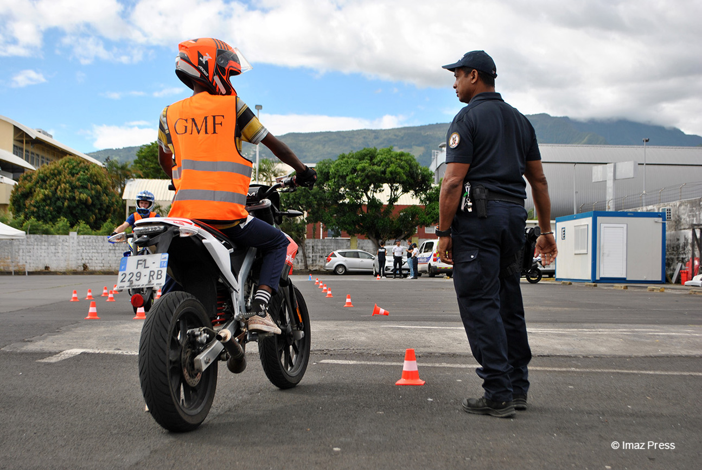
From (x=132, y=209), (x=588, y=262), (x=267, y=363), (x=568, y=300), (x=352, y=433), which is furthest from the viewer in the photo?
(x=132, y=209)

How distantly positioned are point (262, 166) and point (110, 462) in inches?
1533

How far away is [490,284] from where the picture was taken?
11.3 feet

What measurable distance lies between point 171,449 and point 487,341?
1.76 m

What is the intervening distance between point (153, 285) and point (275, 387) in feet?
5.15

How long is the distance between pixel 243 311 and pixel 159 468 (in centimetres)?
117

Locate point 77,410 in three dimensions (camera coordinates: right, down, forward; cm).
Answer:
(-156, 100, 346)

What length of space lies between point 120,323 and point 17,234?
825 inches

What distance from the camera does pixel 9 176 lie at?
5269 centimetres

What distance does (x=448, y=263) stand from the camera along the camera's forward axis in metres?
3.66

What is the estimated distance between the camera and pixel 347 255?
3244 centimetres

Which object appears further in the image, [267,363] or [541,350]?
[541,350]

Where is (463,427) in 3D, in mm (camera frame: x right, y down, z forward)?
(585, 1000, 3145)

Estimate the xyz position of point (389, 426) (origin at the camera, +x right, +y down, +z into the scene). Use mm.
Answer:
(202, 997, 3154)

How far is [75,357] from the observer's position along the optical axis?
16.9 ft

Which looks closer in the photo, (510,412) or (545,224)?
(510,412)

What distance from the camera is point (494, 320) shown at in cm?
341

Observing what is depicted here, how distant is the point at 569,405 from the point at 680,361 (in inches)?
86.8

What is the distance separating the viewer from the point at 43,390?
3938 millimetres

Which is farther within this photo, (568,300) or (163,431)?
(568,300)

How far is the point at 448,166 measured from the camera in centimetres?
348

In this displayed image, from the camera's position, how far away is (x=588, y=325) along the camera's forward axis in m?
7.82

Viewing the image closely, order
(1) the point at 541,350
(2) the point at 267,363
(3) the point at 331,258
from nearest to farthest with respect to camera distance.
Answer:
(2) the point at 267,363 → (1) the point at 541,350 → (3) the point at 331,258
